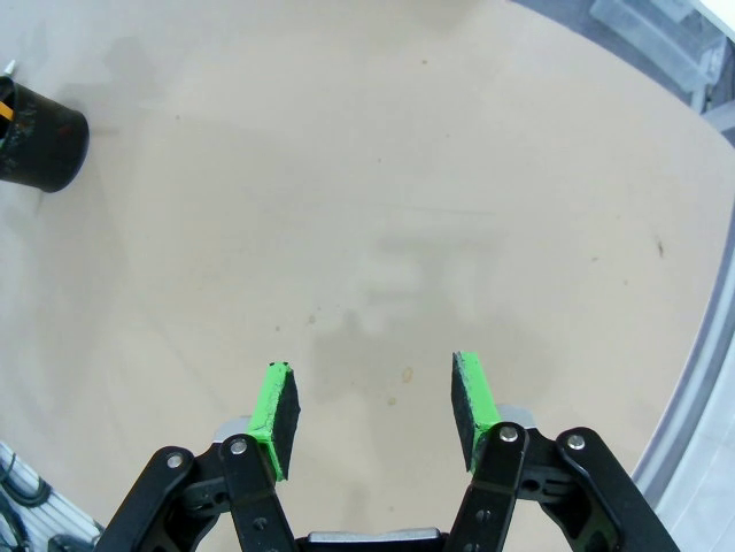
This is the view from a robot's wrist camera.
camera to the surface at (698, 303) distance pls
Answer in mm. 244 mm
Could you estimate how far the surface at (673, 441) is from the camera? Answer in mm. 242 mm
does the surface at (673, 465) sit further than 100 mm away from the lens yes
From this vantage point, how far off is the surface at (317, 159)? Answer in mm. 279 mm
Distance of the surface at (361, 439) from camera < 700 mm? yes
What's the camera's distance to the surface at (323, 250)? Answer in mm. 279 mm
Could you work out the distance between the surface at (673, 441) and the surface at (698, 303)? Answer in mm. 107 mm
